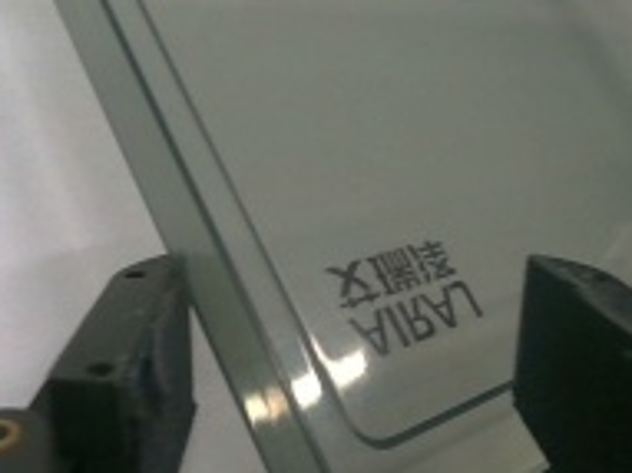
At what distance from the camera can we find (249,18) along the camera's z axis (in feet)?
0.51

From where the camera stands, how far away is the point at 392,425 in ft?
0.36

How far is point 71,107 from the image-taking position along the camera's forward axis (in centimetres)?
12.1

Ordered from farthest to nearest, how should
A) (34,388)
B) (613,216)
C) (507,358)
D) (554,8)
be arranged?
(554,8) > (613,216) > (507,358) > (34,388)

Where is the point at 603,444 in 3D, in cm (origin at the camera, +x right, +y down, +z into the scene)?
(3.1, 2.3, 7.7)

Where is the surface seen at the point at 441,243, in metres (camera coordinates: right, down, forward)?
(0.026, 0.002, 0.150)

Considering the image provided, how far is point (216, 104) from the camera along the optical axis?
133 mm

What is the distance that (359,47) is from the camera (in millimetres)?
172

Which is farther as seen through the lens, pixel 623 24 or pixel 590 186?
pixel 623 24

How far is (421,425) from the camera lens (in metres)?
0.11

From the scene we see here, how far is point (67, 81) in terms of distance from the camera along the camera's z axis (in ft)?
0.41

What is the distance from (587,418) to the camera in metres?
0.08

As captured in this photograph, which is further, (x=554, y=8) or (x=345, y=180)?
(x=554, y=8)

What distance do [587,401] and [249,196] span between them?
65 mm

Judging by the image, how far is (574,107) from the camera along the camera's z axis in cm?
21.5

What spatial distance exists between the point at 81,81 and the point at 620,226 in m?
0.14

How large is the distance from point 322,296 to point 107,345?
0.05 m

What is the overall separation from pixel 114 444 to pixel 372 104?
11.3 cm

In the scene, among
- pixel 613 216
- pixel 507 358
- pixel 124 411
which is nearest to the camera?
pixel 124 411

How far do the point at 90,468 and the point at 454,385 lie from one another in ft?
0.24

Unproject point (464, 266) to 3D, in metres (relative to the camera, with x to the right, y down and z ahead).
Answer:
(0.031, 0.006, 0.150)

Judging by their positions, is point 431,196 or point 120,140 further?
point 431,196
